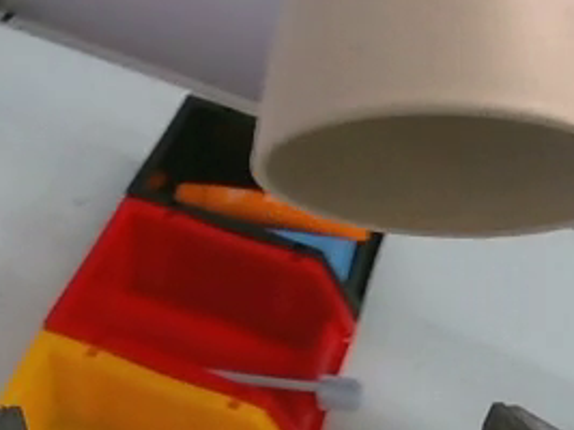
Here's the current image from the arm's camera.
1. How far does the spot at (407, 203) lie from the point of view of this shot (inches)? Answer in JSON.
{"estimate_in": 8.3}
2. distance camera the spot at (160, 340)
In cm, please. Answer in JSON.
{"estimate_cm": 58.3}
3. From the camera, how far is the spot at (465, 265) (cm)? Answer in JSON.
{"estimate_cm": 69.2}
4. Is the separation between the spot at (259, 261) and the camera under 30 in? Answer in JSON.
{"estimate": true}
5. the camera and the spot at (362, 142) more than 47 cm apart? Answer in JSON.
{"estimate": false}
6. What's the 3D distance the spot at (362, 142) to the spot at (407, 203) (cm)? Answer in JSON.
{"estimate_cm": 1.9}
